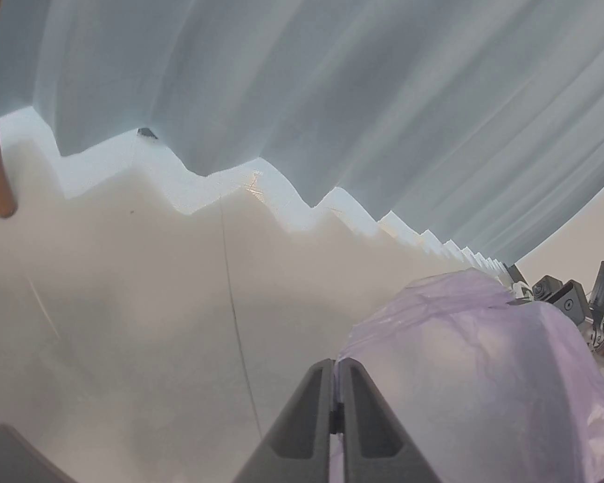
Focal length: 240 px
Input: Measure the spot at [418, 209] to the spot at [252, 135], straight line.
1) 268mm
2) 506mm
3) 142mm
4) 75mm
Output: 2
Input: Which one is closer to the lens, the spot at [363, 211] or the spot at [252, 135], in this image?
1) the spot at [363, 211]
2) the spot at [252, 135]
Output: 2
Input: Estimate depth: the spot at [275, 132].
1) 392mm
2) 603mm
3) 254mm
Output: 1
